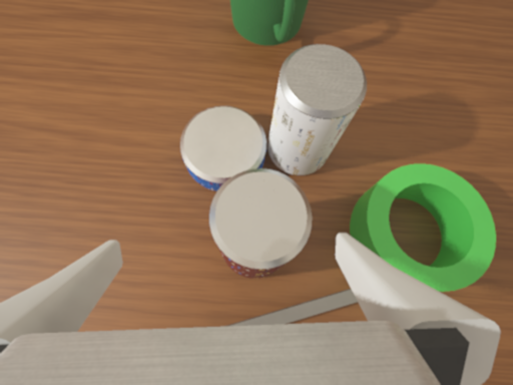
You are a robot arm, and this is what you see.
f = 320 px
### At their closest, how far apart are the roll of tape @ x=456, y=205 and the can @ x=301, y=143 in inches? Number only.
2

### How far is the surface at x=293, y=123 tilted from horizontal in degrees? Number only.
90

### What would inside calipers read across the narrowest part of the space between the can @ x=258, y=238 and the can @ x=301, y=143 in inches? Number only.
2

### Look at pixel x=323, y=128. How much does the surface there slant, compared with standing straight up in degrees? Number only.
0

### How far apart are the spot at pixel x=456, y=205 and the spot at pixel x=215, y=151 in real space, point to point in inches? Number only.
9

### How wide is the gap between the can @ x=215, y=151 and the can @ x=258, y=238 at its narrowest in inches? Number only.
1

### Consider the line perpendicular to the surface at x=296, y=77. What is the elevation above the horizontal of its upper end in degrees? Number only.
90

